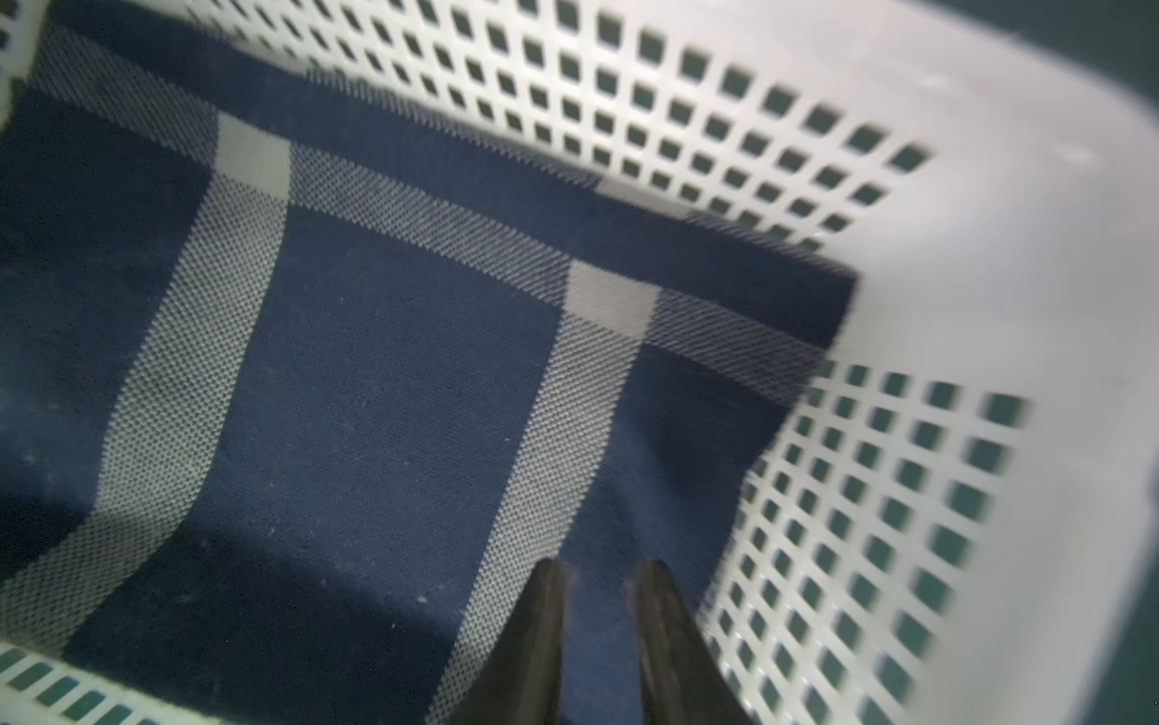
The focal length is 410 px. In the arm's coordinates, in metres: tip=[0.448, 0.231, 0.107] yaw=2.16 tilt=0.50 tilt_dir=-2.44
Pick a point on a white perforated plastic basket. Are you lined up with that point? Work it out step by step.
White perforated plastic basket: at (1016, 479)
Spot straight below the gripper: (603, 517)
Gap right in the picture ~ 0.085 m
Gap up in the picture ~ 0.028 m
Picture right, in the arm's axes = (cos(yaw), sin(yaw)) = (cos(2.16), sin(2.16)) = (-0.556, 0.831)
Picture up, in the arm's axes = (-sin(yaw), cos(yaw)) = (-0.831, -0.556)
Move = gap right * picture right + gap up * picture up = 0.085 * (-0.556, 0.831) + 0.028 * (-0.831, -0.556) = (-0.071, 0.055) m
New position = tip + move = (0.448, 0.231) + (-0.071, 0.055) = (0.377, 0.286) m
Length of the move = sqrt((-0.071)**2 + 0.055**2) = 0.090 m
Lined up (within 0.02 m)? 0.090 >= 0.02, so no
